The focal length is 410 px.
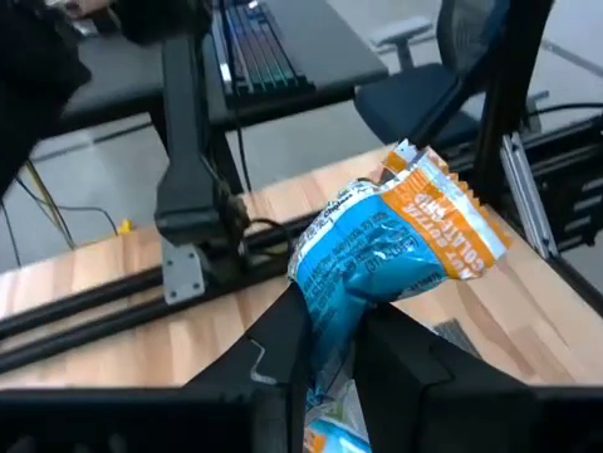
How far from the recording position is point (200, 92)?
0.449m

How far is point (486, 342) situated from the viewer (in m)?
0.426

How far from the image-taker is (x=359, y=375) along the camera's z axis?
0.090m

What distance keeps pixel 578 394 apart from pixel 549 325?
468 millimetres

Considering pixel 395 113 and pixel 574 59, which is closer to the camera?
pixel 395 113

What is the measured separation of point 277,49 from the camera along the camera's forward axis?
0.773m

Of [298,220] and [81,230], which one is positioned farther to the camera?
[81,230]

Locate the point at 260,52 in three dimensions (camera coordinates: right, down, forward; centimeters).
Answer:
(-7.9, -33.3, 77.8)

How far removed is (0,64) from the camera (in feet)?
0.515

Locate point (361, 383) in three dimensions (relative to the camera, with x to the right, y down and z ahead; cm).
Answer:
(1.3, 3.5, 9.0)

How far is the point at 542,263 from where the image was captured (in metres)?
0.482

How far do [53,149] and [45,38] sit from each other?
276.5cm

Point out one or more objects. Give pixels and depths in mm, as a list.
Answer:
- blue bar [369,252]: 82 mm

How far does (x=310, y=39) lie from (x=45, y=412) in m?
0.879

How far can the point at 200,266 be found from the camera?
52.0cm

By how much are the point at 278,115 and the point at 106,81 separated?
0.297 meters

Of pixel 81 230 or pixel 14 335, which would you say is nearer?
pixel 14 335

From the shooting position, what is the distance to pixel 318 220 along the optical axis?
9.6cm
